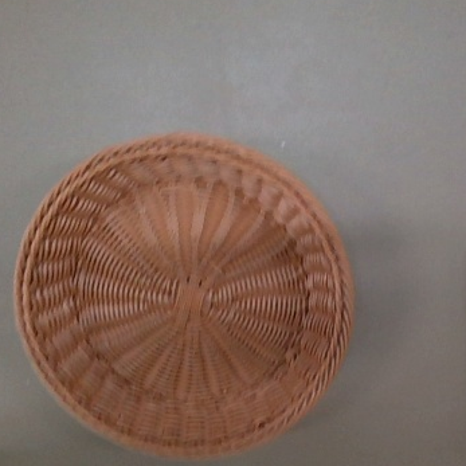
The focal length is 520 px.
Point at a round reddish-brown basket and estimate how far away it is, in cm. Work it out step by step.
Pixel: (184, 284)
Edge pixels: (22, 248), (346, 341)
Size in pixels = √((346 − 22)² + (341 − 248)²) = 337 px
True size ≈ 28.7 cm
Depth = focal length × true size ÷ size in pixels = 520 × 28.7 ÷ 337 = 44.3 cm
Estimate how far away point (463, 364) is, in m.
0.55
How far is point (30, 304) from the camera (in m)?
0.45
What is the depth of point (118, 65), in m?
0.45
